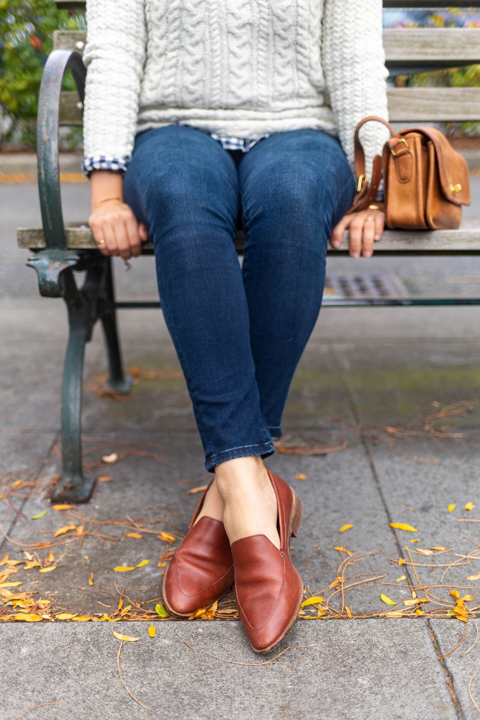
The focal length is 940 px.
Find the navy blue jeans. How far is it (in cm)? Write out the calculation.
Pixel: (227, 295)
Edges: (236, 151), (239, 456)
Apparent span = √((239 - 236)² + (456 - 151)²) = 305 px
Real span ≈ 43.3 cm
Depth = focal length · real span / apparent span = 940 · 43.3 / 305 = 133.4 cm
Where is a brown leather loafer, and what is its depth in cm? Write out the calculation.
Pixel: (269, 575)
Edges: (259, 652), (281, 477)
Apparent span = √((281 - 259)² + (652 - 477)²) = 176 px
Real span ≈ 22.8 cm
Depth = focal length · real span / apparent span = 940 · 22.8 / 176 = 121.8 cm
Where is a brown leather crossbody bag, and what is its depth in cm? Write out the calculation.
Pixel: (414, 180)
Edges: (355, 147), (468, 204)
Apparent span = √((468 - 355)² + (204 - 147)²) = 127 px
Real span ≈ 19.1 cm
Depth = focal length · real span / apparent span = 940 · 19.1 / 127 = 141.4 cm
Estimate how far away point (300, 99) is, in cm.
151.5
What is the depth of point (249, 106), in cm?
149.8
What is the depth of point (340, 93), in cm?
149.2
